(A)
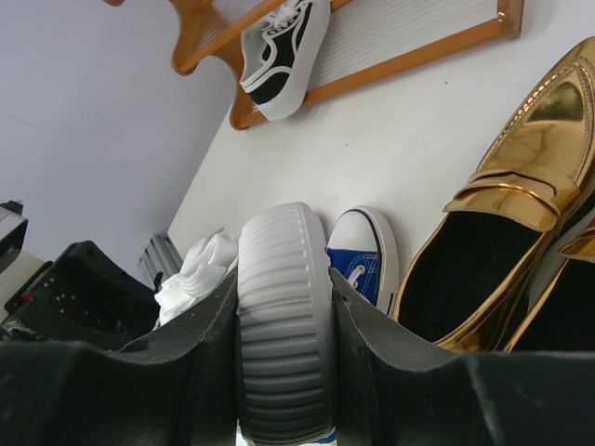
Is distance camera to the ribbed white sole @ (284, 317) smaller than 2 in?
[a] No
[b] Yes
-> [a]
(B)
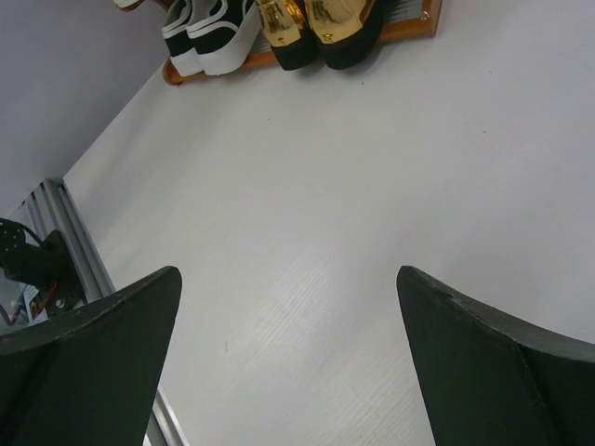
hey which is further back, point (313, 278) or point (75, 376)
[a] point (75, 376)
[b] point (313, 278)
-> [b]
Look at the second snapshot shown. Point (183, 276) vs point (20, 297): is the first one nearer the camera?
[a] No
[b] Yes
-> [b]
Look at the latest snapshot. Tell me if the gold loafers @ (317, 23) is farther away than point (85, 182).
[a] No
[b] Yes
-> [a]
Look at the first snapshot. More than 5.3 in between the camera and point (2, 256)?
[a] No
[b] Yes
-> [b]
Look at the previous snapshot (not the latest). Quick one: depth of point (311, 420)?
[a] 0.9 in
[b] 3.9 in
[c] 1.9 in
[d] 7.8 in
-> [b]
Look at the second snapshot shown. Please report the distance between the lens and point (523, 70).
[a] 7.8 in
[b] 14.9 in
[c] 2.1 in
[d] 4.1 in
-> [b]
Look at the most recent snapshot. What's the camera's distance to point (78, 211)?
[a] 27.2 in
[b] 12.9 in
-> [a]
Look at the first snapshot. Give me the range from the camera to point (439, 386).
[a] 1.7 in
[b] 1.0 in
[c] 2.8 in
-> [a]
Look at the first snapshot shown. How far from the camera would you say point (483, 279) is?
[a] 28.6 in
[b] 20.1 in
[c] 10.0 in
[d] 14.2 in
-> [c]
